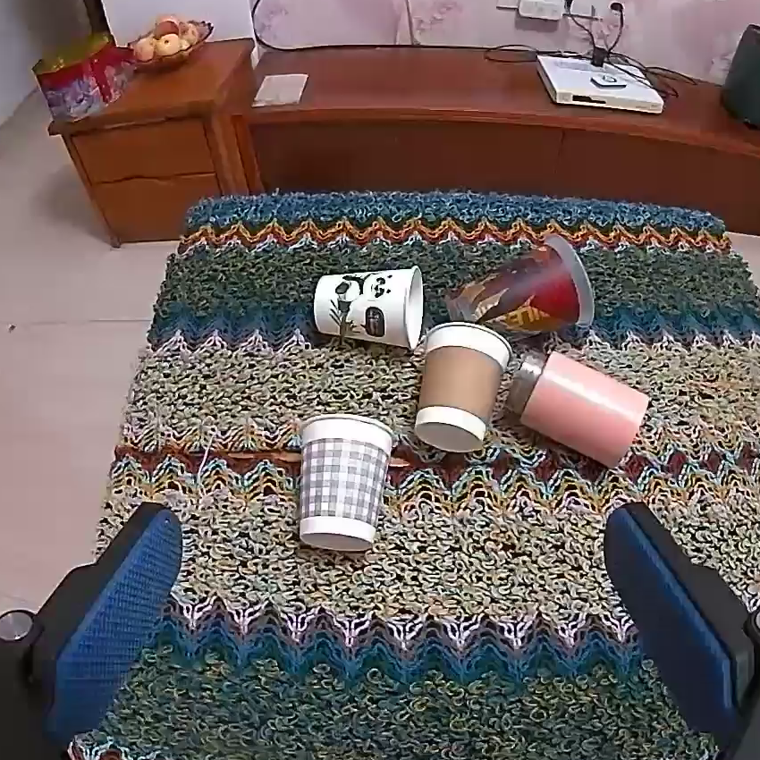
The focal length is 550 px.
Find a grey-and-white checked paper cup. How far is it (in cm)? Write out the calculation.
Pixel: (342, 481)
Opposite edges: (300, 482), (385, 483)
Apparent size = √((385 - 300)² + (483 - 482)²) = 85 px
Physical size ≈ 5.9 cm
Distance from the camera = focal length × physical size / apparent size = 550 × 5.9 / 85 = 38.2 cm
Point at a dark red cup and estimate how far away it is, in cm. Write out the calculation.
Pixel: (520, 294)
Opposite edges: (501, 264), (540, 332)
Apparent size = √((540 - 501)² + (332 - 264)²) = 78 px
Physical size ≈ 6.6 cm
Distance from the camera = focal length × physical size / apparent size = 550 × 6.6 / 78 = 46.5 cm
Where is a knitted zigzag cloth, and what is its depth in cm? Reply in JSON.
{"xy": [438, 696], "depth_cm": 32.9}
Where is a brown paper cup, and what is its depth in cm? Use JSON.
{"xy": [458, 384], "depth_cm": 40.2}
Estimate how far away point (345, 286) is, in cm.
46.4
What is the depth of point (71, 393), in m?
1.23
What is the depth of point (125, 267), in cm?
146.4
